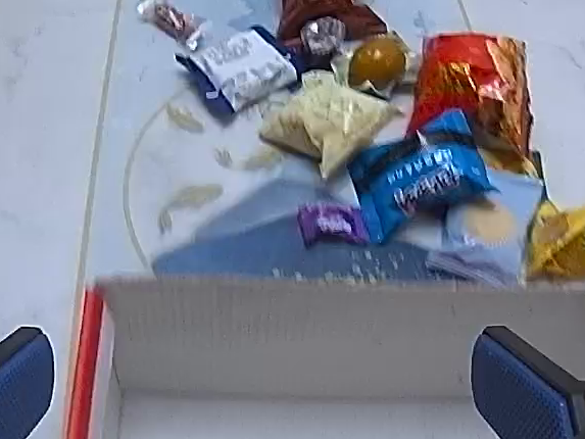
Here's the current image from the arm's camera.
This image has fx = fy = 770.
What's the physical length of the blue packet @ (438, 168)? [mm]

84 millimeters

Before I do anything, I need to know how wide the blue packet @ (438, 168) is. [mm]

49 millimeters

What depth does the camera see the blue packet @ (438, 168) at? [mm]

460 millimeters

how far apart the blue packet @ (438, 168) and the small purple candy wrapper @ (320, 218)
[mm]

79 millimeters

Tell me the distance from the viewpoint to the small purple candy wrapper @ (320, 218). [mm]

472 millimeters

